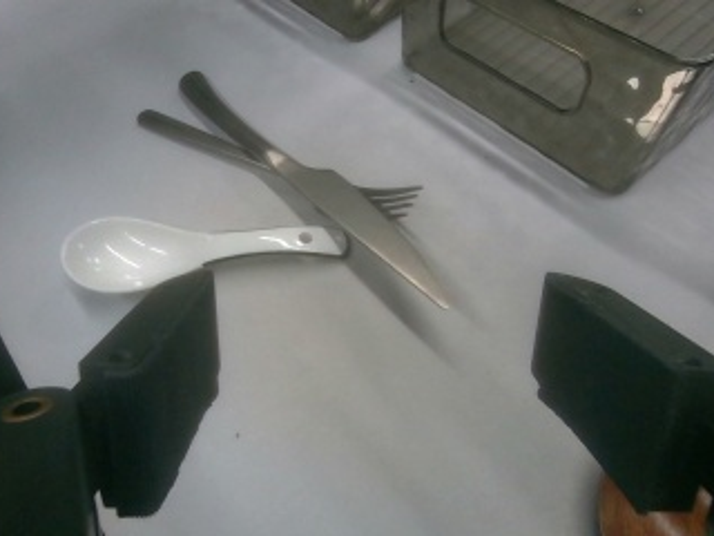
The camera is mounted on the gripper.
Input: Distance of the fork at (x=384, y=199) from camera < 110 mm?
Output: No.
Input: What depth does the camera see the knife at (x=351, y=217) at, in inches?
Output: 8.8 in.
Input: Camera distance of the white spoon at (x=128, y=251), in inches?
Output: 9.0 in.
